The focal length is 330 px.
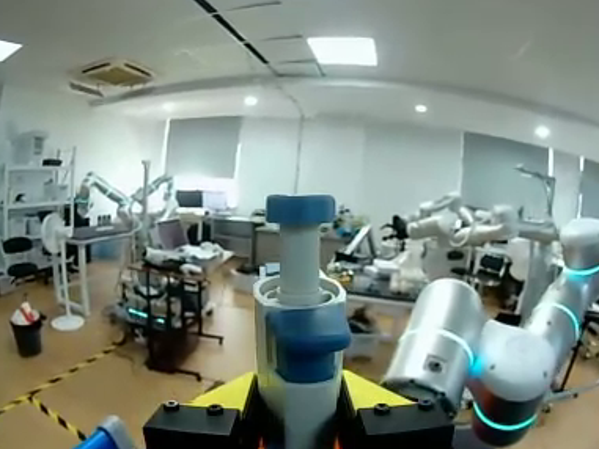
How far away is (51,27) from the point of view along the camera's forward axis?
187.9cm

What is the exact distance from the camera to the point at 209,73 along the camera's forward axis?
12.030 ft

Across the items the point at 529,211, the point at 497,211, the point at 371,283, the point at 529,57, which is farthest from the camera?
the point at 529,211

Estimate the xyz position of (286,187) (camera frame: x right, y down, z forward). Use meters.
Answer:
(-0.208, -0.617, 5.557)

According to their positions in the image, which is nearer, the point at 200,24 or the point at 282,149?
the point at 200,24

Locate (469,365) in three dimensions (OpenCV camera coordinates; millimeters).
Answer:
(196, 157, 322)

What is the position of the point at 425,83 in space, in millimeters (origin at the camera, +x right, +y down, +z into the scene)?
(1394, -1591, 3312)

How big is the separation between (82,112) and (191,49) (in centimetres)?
266.7

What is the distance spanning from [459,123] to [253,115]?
11.181ft

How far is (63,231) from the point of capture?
230.9 cm

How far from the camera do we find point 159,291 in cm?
257.1

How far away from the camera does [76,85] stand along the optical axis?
134.12 inches

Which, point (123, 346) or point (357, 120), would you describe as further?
point (357, 120)

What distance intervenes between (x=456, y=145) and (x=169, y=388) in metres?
5.04

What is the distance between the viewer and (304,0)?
6.546 feet

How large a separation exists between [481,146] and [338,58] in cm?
309.3

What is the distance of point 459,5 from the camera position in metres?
1.69

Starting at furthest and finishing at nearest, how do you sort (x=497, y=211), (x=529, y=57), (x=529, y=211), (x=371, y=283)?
(x=529, y=211), (x=529, y=57), (x=371, y=283), (x=497, y=211)

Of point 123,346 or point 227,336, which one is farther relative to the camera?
point 227,336

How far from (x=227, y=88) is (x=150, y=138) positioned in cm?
283.3

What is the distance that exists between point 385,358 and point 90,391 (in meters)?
2.16

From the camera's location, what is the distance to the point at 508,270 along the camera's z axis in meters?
3.66

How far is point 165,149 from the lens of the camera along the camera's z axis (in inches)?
242.03
